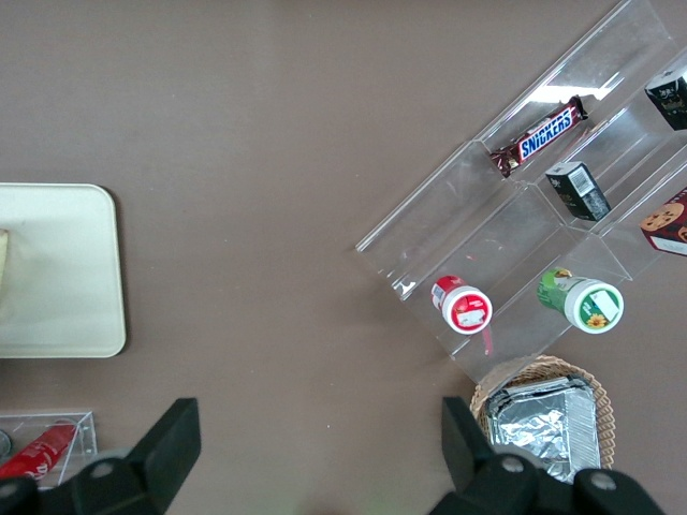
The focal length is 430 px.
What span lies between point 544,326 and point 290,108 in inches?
18.22

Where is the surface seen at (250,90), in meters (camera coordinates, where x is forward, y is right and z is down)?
(0.584, -0.136, -0.224)

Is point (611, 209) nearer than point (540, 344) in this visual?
Yes

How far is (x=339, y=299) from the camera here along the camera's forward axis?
635mm

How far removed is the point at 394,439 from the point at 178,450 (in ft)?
2.003

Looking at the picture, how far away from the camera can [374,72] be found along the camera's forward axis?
0.584 metres

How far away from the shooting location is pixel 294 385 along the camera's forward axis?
2.152 ft

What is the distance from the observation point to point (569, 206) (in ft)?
1.695

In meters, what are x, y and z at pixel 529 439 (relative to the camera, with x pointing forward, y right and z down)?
(0.602, 0.252, 0.260)

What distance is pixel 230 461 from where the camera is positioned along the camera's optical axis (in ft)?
2.208

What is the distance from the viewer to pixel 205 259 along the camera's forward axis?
624 mm

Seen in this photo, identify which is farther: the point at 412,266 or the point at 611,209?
the point at 412,266

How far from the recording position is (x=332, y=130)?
595 millimetres

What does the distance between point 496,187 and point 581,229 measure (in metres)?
0.124

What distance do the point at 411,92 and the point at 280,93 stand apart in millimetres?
181

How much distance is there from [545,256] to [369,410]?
0.354 metres

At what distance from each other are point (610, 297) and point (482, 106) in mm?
314

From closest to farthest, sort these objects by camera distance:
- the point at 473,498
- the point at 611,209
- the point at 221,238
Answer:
1. the point at 473,498
2. the point at 611,209
3. the point at 221,238

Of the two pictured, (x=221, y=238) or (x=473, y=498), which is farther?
(x=221, y=238)

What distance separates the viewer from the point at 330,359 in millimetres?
650

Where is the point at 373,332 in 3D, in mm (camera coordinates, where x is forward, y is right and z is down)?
(644, 35, 118)

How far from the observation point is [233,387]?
0.656 meters

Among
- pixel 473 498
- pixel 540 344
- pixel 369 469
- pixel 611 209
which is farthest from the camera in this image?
pixel 369 469
